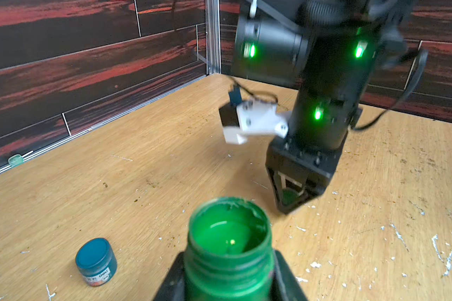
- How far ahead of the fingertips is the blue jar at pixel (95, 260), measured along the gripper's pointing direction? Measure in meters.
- 0.093 m
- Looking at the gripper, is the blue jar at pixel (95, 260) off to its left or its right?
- left
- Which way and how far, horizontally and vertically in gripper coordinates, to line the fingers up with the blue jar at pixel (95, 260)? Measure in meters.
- 0.130 m left, then 0.131 m down
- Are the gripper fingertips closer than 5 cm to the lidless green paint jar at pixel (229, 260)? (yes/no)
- yes
